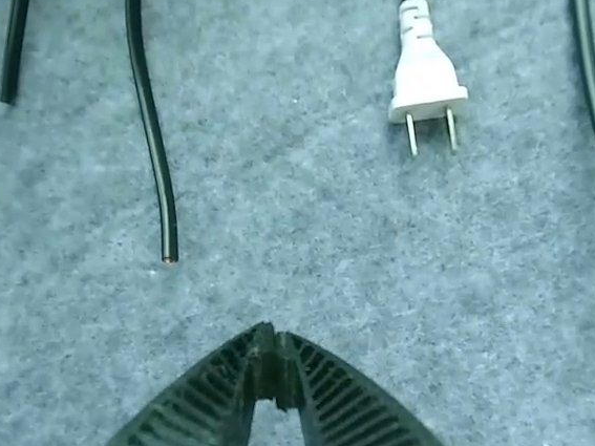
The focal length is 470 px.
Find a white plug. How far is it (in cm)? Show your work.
Location: (429, 92)
Opposite edges: (396, 75), (457, 81)
Span in pixels = sqrt((457 - 396)**2 + (81 - 75)**2) = 61 px
Real span ~ 2.0 cm
Depth = focal length * real span / span in pixels = 470 * 2.0 / 61 = 15.4 cm
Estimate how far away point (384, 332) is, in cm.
15.7
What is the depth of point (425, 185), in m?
0.160
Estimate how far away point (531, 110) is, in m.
0.158
